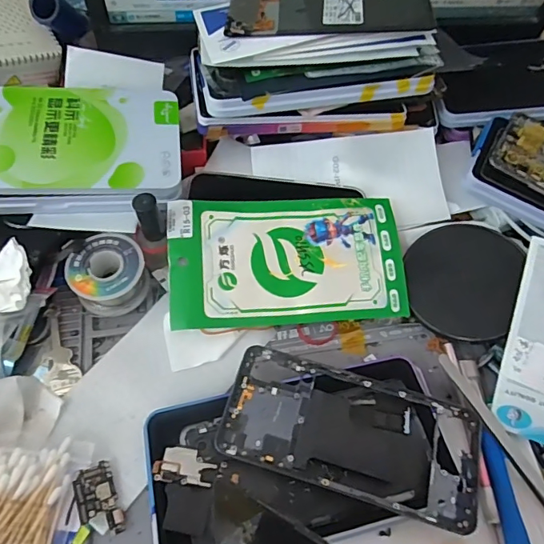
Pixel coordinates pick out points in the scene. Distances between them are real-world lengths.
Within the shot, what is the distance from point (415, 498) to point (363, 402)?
0.208 ft

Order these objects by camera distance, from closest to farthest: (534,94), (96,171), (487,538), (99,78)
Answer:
1. (487,538)
2. (96,171)
3. (99,78)
4. (534,94)

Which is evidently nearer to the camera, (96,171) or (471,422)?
(471,422)

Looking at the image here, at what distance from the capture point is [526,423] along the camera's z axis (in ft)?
1.029

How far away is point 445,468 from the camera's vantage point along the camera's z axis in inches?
11.58

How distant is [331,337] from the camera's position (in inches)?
14.22

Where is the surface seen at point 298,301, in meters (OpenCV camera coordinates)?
(0.019, 0.022, 0.353)

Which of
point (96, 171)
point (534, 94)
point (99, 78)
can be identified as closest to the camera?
point (96, 171)

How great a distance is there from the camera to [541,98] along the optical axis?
1.495ft

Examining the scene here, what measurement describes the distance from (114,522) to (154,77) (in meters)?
0.341

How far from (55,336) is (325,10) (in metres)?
0.324

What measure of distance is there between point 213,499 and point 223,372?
8.3 centimetres

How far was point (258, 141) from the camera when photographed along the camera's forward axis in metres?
0.400

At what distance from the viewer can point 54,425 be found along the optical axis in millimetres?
310

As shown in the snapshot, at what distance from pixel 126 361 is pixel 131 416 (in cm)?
3.9

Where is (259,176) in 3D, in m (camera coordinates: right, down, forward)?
(-0.011, -0.082, 0.399)

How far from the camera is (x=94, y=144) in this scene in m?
0.352

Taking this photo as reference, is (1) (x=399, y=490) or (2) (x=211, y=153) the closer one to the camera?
(1) (x=399, y=490)

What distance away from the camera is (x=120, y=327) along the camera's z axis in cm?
35.6

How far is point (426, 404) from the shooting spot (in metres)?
0.315

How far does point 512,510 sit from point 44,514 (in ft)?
0.931

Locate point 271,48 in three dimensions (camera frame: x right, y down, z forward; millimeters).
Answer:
(0, -170, 350)

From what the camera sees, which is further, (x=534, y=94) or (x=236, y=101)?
(x=534, y=94)
